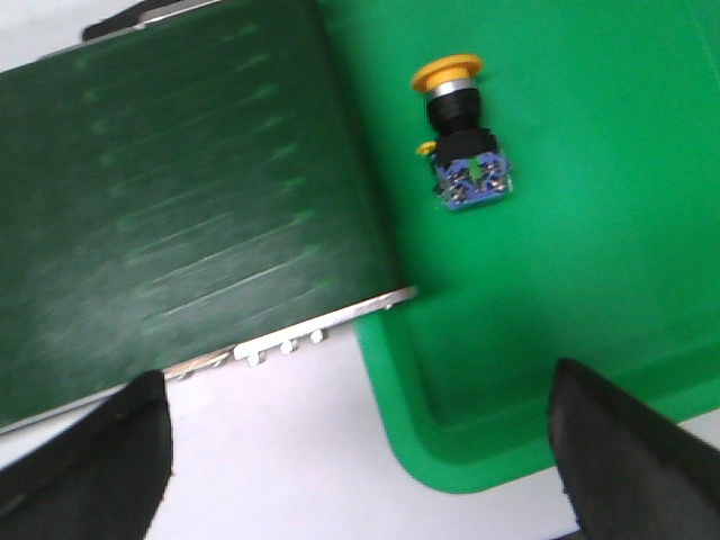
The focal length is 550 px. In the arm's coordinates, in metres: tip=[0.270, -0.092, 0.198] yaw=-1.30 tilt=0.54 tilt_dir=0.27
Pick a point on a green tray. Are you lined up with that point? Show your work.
Green tray: pixel (591, 267)
Going straight down, the gripper lands at: (370, 381)
Offset right in the picture ≈ 0.123 m
Offset up in the picture ≈ 0.059 m
Picture right, in the arm's axes = (cos(yaw), sin(yaw)) = (cos(-1.30), sin(-1.30)) = (0.267, -0.964)
Picture up, in the arm's axes = (-sin(yaw), cos(yaw)) = (0.964, 0.267)
Move = offset right × picture right + offset up × picture up = 0.123 × (0.267, -0.964) + 0.059 × (0.964, 0.267) = (0.090, -0.103) m
Goal = tip + move = (0.270, -0.092) + (0.090, -0.103) = (0.360, -0.195) m
Length of the move = √(0.090² + (-0.103)²) = 0.137 m
Lined up (within 0.02 m)? 0.137 ≥ 0.02, so no
